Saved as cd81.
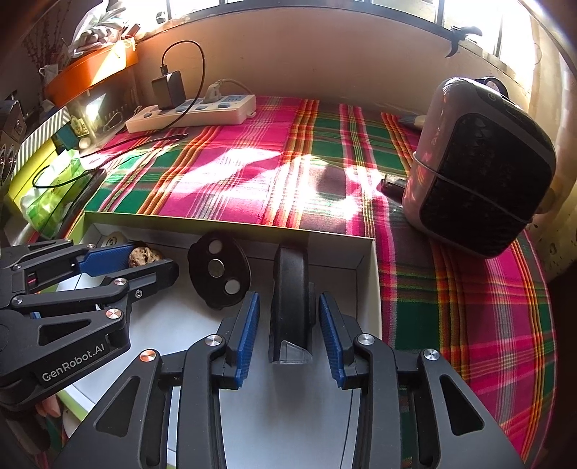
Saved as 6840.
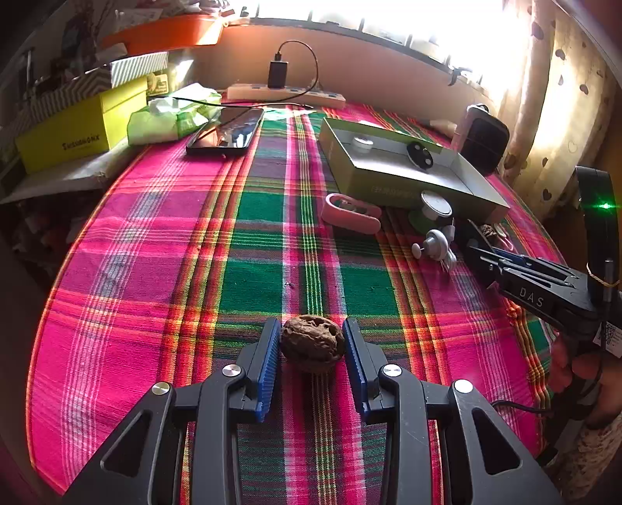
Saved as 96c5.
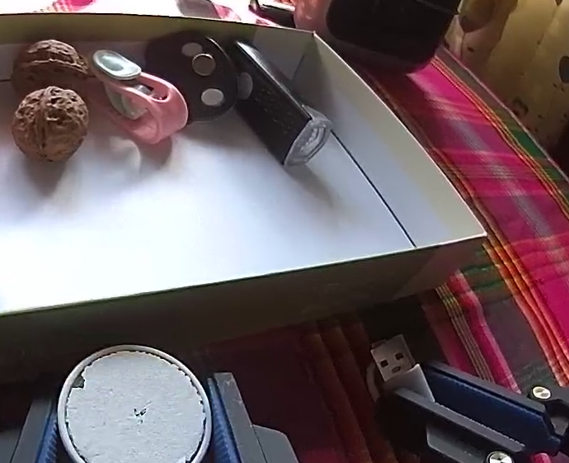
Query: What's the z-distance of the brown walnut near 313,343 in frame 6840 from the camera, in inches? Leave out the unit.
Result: 3.9
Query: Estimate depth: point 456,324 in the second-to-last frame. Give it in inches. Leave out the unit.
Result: 5.9
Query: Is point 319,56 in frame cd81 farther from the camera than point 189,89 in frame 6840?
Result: Yep
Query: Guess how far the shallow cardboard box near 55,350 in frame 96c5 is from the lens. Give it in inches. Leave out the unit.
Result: 4.3
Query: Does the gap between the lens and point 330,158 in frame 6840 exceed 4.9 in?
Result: Yep
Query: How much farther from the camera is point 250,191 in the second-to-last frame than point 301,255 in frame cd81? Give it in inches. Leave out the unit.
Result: 3.0
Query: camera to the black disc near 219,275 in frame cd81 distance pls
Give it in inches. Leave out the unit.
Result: 4.7
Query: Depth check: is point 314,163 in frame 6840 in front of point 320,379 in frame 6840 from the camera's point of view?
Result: Nope
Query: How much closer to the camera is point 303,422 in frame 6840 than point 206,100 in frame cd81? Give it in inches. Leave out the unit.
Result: 7.4
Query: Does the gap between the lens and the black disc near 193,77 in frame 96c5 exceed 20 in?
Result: Nope
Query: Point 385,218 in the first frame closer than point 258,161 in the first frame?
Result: Yep
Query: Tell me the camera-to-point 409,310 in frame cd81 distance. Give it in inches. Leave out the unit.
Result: 5.1
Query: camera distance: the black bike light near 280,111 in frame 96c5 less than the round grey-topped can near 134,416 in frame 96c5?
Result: Nope
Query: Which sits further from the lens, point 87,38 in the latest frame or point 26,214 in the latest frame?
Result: point 87,38 in the latest frame
